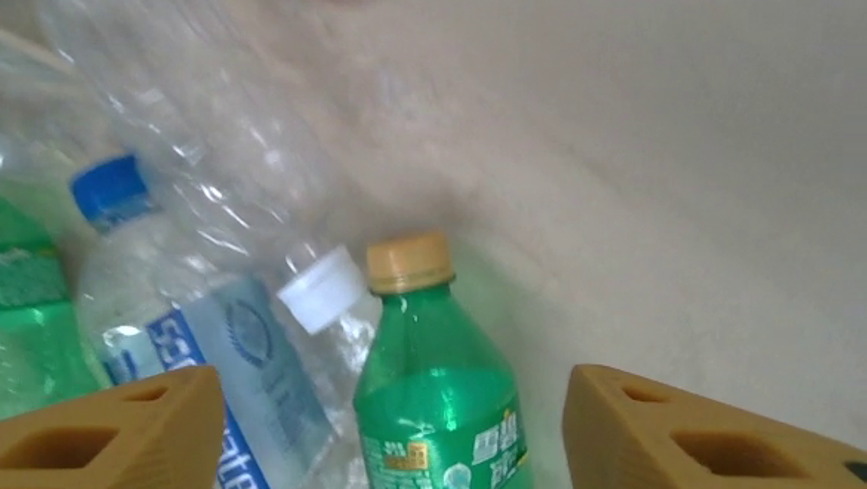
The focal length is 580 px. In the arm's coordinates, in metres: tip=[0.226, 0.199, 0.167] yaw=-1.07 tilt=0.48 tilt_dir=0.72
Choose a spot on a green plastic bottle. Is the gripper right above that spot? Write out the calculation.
Green plastic bottle: at (438, 408)
Going straight down, the gripper lands at: (432, 280)
Offset right in the image ≈ 0.003 m
Offset up in the image ≈ -0.040 m
Image right, in the arm's axes = (cos(yaw), sin(yaw)) = (cos(-1.07), sin(-1.07)) = (0.480, -0.877)
Image up, in the arm's axes = (-sin(yaw), cos(yaw)) = (0.877, 0.480)
Move = offset right × image right + offset up × image up = 0.003 × (0.480, -0.877) + (-0.040) × (0.877, 0.480) = (-0.034, -0.022) m
Goal = tip + move = (0.226, 0.199) + (-0.034, -0.022) = (0.192, 0.177) m
Distance to move = √((-0.034)² + (-0.022)²) = 0.040 m
Lined up (within 0.02 m)? 0.040 ≥ 0.02, so no
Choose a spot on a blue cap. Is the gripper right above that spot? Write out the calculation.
Blue cap: at (105, 191)
Going straight down, the gripper lands at: (432, 280)
Offset right in the image ≈ -0.127 m
Offset up in the image ≈ 0.031 m
Image right, in the arm's axes = (cos(yaw), sin(yaw)) = (cos(-1.07), sin(-1.07)) = (0.480, -0.877)
Image up, in the arm's axes = (-sin(yaw), cos(yaw)) = (0.877, 0.480)
Move = offset right × image right + offset up × image up = -0.127 × (0.480, -0.877) + 0.031 × (0.877, 0.480) = (-0.034, 0.126) m
Goal = tip + move = (0.226, 0.199) + (-0.034, 0.126) = (0.192, 0.325) m
Distance to move = √((-0.034)² + 0.126²) = 0.131 m
Lined up (within 0.02 m)? 0.131 ≥ 0.02, so no
